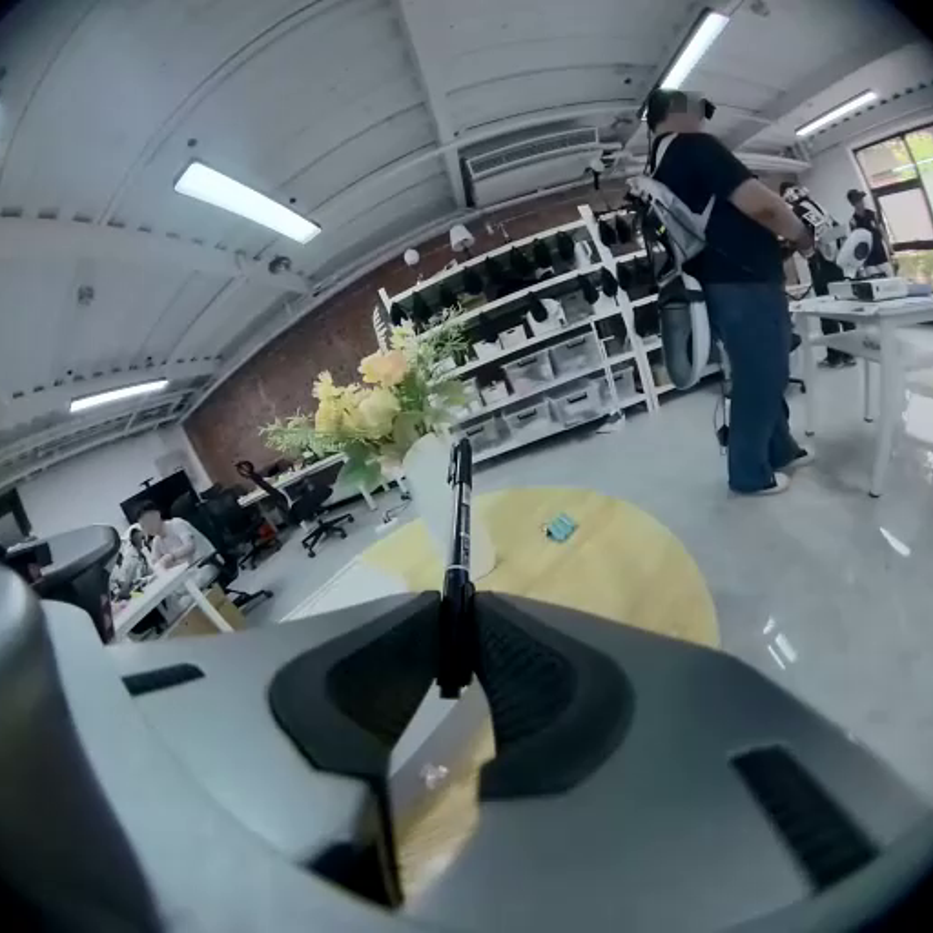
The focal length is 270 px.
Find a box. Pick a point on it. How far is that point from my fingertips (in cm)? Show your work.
Where the fingertips would meet: pixel (442, 586), depth ≈ 10.7 cm
Box: pixel (529, 370), depth ≈ 230.9 cm
Ahead = object depth - fingertip depth = 230.9 - 10.7 = 220.2 cm
Right of the fingertips ≈ 62.5 cm
Down from the fingertips ≈ -82.0 cm
Total distance = √(ahead² + right² + down²) = √(220.2² + 62.5² + (-82.0)²) = 243.1 cm
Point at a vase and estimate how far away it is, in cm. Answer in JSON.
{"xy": [427, 461], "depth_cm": 30.3}
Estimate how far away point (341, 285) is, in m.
2.753
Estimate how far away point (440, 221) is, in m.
2.392
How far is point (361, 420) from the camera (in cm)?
26.6
